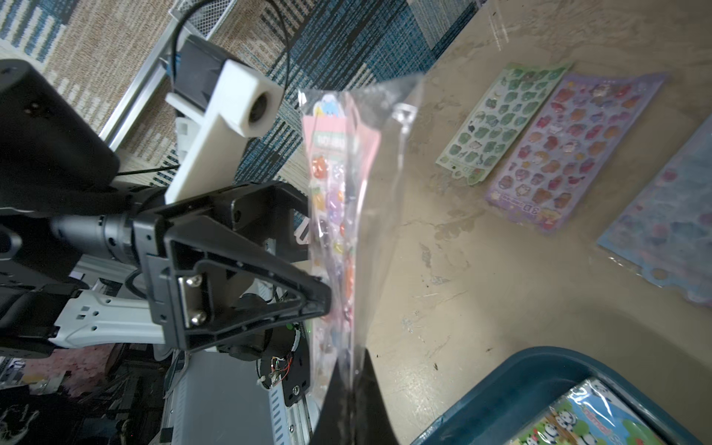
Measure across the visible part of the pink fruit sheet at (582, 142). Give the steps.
True size ≈ 10.3 cm
Opposite edges: (539, 112), (606, 159)
Size in pixels = √((606 − 539)² + (159 − 112)²) = 82 px
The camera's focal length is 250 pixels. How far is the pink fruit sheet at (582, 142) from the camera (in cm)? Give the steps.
Depth = focal length × true size ÷ size in pixels = 250 × 10.3 ÷ 82 = 31.4 cm
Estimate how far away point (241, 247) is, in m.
0.127
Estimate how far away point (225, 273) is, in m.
0.140
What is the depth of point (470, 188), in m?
0.376
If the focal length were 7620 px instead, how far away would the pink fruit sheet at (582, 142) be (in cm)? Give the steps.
Depth = focal length × true size ÷ size in pixels = 7620 × 10.3 ÷ 82 = 957.1 cm
